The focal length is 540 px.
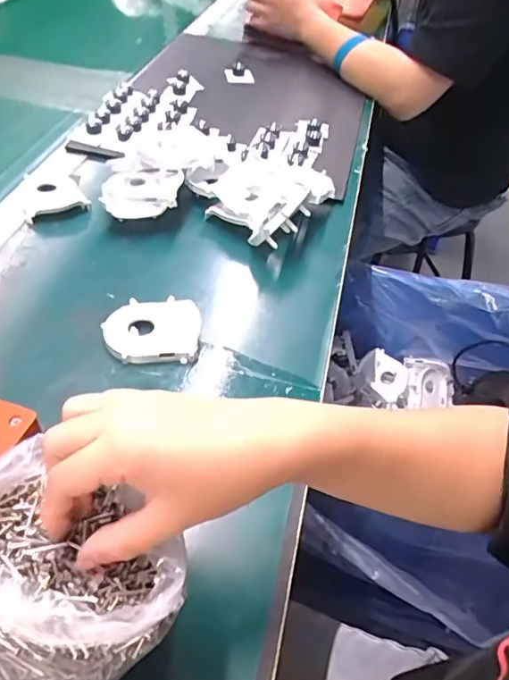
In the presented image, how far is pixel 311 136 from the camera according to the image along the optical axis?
2.371ft

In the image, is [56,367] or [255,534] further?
[56,367]

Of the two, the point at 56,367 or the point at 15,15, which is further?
the point at 15,15

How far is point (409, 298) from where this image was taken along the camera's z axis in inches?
32.25

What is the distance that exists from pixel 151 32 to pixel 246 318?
123.1 cm

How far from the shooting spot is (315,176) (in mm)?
633

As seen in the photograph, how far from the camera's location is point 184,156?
1.951 feet

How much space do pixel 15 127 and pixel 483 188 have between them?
3.013 feet

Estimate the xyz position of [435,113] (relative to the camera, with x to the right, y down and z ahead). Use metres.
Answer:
(0.288, -0.361, 0.854)

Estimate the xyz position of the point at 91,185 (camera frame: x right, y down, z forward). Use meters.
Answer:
(-0.182, -0.173, 0.601)

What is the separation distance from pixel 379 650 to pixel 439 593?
0.084 meters

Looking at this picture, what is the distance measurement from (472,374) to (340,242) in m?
0.418

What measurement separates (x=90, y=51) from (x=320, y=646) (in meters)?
1.448

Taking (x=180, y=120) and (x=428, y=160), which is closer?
(x=180, y=120)

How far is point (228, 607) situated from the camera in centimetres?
32.8

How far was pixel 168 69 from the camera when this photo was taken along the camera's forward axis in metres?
0.822

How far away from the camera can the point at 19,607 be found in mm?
223

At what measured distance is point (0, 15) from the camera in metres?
1.304

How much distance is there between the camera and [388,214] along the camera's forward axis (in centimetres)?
102.3

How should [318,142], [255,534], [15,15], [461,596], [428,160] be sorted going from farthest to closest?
[15,15], [428,160], [318,142], [461,596], [255,534]

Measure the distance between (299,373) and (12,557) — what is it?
26.3 cm

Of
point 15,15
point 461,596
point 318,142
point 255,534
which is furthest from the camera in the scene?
point 15,15

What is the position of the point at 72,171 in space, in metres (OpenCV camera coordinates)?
(-0.218, -0.203, 0.644)
